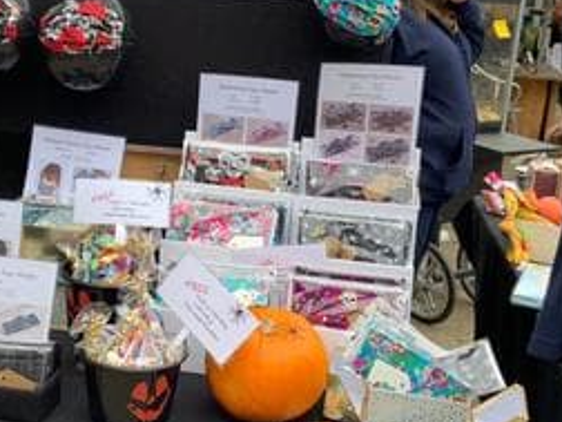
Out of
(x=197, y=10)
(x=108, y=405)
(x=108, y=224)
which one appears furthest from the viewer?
(x=197, y=10)

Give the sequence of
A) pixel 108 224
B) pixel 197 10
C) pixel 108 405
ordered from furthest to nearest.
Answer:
pixel 197 10 > pixel 108 224 > pixel 108 405

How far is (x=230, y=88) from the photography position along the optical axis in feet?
7.54

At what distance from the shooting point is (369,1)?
2.12 m

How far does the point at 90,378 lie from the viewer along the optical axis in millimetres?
1639

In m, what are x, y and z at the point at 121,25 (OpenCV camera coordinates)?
(-0.35, -0.41, 2.18)

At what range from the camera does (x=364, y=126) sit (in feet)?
7.28

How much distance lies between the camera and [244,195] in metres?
1.97

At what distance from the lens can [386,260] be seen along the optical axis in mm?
1913

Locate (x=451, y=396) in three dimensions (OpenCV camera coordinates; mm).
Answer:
(284, 308, 1712)

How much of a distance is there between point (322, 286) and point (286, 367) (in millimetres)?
259

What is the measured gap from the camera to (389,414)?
1.72 meters

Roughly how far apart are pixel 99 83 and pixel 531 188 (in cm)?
150

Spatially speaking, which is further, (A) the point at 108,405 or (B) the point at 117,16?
(B) the point at 117,16

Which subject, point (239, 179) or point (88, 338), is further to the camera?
point (239, 179)

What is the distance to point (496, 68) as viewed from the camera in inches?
297

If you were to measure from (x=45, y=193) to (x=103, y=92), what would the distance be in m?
0.28

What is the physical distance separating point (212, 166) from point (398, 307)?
0.50 meters

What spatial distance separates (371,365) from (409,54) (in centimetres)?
109

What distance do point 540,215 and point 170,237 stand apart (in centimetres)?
134

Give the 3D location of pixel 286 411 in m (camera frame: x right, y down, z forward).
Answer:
(0.01, 0.34, 1.70)

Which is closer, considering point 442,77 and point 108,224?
point 108,224

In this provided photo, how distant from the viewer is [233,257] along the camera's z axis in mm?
1866
